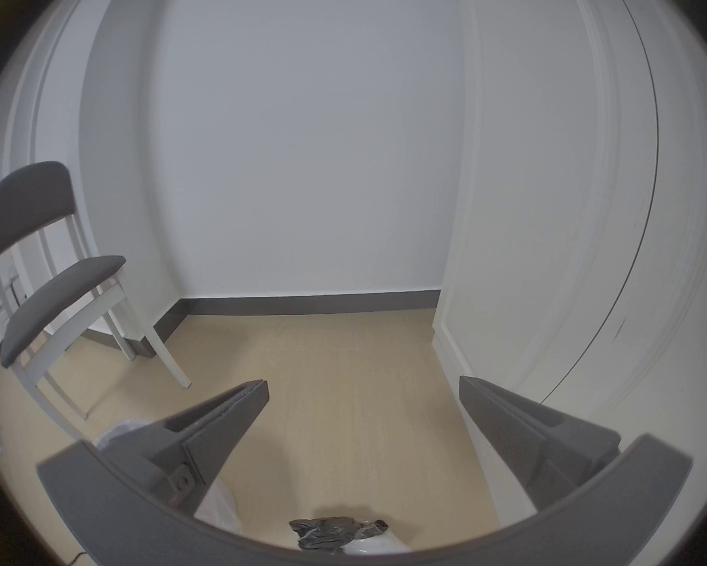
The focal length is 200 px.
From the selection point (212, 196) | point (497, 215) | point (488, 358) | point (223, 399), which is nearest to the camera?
point (223, 399)

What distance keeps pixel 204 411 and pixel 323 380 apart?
1.886ft

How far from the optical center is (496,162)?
0.907 ft

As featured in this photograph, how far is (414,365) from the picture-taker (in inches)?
24.14

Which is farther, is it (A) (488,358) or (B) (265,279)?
(B) (265,279)

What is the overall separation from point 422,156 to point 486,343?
0.567 metres

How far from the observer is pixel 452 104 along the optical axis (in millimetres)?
475

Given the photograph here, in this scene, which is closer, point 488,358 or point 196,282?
point 488,358

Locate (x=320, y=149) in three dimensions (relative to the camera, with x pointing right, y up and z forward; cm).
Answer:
(-10.2, 40.1, 54.8)

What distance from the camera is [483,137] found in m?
0.296

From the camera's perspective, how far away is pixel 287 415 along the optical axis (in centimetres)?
47.2

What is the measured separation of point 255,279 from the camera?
0.754m

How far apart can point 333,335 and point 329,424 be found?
329 millimetres

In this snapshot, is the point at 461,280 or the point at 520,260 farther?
the point at 461,280

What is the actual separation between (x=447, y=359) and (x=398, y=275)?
1.181 feet

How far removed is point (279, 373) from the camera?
0.589 m

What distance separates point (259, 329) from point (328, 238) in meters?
0.449

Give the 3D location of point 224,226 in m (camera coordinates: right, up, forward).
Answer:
(-0.463, 0.198, 0.644)

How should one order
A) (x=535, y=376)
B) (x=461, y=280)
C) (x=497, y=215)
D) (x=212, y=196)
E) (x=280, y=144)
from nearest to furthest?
(x=535, y=376) → (x=497, y=215) → (x=461, y=280) → (x=280, y=144) → (x=212, y=196)

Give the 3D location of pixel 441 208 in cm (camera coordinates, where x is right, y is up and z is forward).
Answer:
(30.6, 26.0, 65.1)

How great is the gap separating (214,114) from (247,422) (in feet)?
2.658

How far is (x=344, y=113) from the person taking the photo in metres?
0.495

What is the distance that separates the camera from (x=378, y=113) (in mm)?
498
